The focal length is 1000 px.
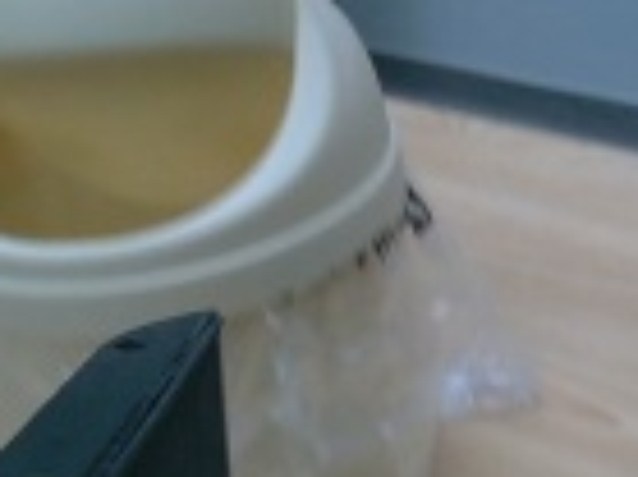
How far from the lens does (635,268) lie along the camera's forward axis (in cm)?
43.3

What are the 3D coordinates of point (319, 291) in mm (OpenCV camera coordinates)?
(1, 14, 253)

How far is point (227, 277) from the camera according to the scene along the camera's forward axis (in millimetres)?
239

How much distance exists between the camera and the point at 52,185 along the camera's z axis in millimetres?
300

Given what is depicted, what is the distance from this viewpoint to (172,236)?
23.5cm

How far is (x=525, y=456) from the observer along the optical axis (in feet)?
1.14

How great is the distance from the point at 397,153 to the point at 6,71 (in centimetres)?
10.1

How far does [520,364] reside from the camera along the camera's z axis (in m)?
0.39

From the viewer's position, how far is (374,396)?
27.3cm

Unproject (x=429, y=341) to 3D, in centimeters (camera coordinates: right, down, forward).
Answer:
(3.4, 3.1, 29.9)

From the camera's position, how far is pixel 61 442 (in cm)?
7.9

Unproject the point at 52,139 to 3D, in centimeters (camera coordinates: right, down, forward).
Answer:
(-7.0, -2.6, 28.5)

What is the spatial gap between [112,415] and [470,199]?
1.427 feet

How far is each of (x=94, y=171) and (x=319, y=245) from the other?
82 mm

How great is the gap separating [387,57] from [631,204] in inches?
65.32

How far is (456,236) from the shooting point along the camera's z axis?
482mm

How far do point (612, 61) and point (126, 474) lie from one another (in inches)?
69.04

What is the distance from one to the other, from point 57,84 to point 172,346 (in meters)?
0.18
